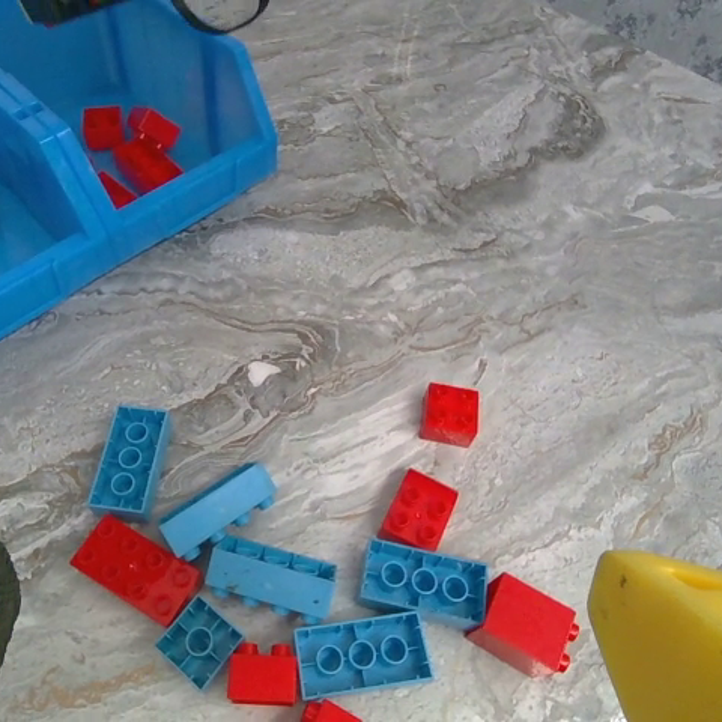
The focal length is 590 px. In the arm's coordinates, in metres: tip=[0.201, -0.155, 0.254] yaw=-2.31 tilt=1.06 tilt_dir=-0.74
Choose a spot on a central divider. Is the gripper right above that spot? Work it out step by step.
Central divider: at (11, 128)
Where the gripper would land: (291, 705)
Offset right in the picture ≈ -0.183 m
Offset up in the picture ≈ 0.314 m
Picture right, in the arm's axes = (cos(yaw), sin(yaw)) = (cos(-2.31), sin(-2.31)) = (-0.674, -0.739)
Picture up, in the arm's axes = (-sin(yaw), cos(yaw)) = (0.739, -0.674)
Move = offset right × picture right + offset up × picture up = -0.183 × (-0.674, -0.739) + 0.314 × (0.739, -0.674) = (0.355, -0.076) m
Goal = tip + move = (0.201, -0.155) + (0.355, -0.076) = (0.556, -0.231) m
Length of the move = √(0.355² + (-0.076)²) = 0.363 m
Lined up (within 0.02 m)? 0.363 ≥ 0.02, so no
